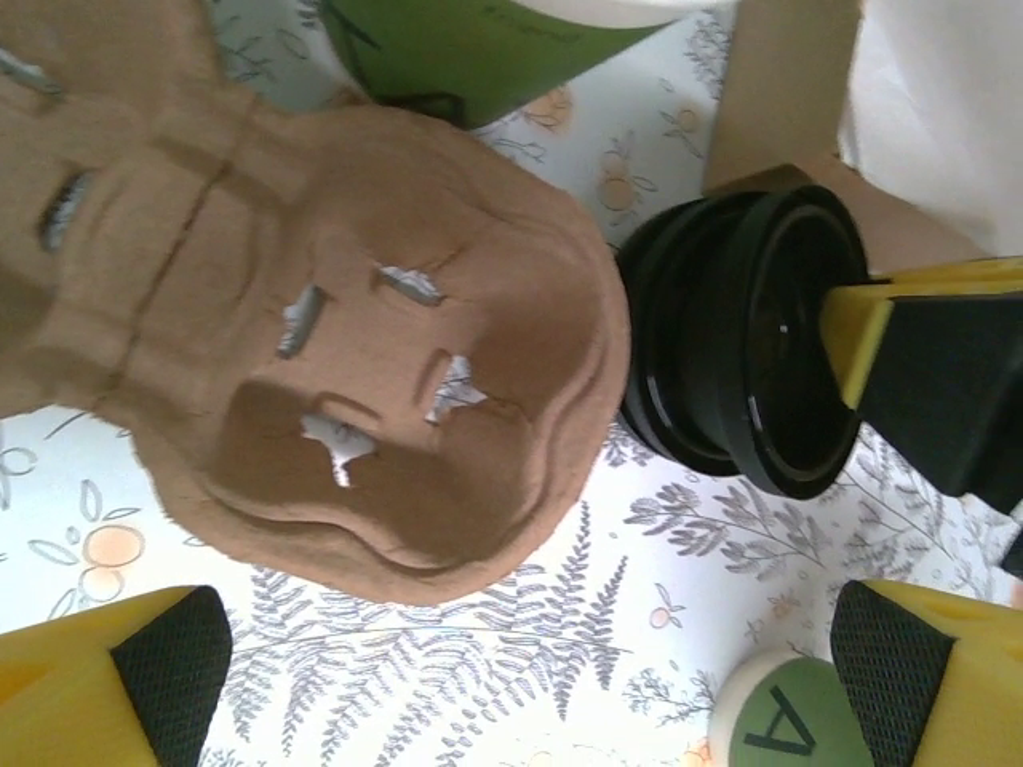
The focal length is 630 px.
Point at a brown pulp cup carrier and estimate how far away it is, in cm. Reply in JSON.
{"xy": [336, 320], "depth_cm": 17.6}
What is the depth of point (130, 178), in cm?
11.7
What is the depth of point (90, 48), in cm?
13.1
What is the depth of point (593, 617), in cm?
22.2
